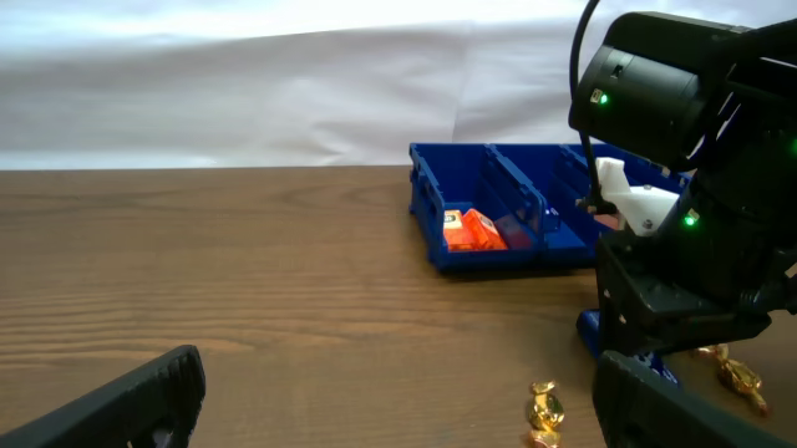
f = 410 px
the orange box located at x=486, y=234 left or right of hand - Right.
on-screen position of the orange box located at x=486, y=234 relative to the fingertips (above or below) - Above.
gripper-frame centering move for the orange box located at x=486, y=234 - 7.9 cm right, then 11.8 cm down.
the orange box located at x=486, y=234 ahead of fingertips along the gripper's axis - 29.7 cm.
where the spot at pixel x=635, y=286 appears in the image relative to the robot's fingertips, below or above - Above.
